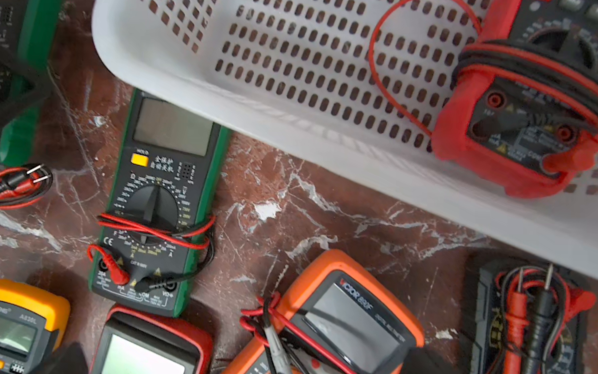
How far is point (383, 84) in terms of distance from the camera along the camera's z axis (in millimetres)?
273

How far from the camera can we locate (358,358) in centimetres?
23.4

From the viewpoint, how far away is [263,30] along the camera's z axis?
0.278 metres

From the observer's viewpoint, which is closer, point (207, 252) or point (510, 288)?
point (510, 288)

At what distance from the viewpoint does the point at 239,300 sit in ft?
0.916

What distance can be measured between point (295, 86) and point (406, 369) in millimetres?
216

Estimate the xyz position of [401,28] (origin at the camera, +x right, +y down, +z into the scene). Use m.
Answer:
(0.078, -0.117, 0.279)

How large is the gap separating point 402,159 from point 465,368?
5.55 inches

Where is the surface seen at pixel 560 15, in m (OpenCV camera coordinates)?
(0.153, -0.096, 0.227)

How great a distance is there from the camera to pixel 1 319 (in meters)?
0.239

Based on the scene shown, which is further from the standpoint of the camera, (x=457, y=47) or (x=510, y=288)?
(x=457, y=47)

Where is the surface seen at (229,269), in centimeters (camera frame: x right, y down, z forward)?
(-6.0, 6.5, 28.0)

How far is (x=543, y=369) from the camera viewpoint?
23.5 cm

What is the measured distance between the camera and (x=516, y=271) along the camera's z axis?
0.805 feet

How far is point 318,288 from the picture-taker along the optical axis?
0.744ft

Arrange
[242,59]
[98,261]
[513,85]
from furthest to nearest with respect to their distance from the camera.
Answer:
1. [242,59]
2. [98,261]
3. [513,85]

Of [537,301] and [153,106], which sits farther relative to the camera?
[153,106]

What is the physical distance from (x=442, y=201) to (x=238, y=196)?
0.159 m

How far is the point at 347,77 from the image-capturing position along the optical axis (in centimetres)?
27.8

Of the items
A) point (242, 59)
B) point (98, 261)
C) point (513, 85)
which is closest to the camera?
point (513, 85)

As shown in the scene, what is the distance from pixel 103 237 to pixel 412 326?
0.746 ft

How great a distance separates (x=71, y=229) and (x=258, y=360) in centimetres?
19.9

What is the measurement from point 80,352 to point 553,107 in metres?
0.260
